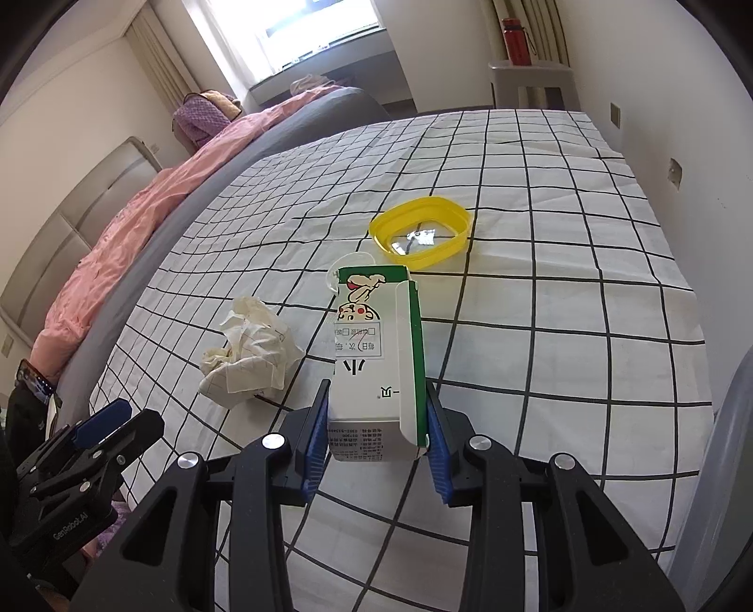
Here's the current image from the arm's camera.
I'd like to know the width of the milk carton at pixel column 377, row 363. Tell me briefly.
About 3.5 cm, judging by the image.

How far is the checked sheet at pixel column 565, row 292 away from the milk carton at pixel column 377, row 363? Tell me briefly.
approx 12.6 cm

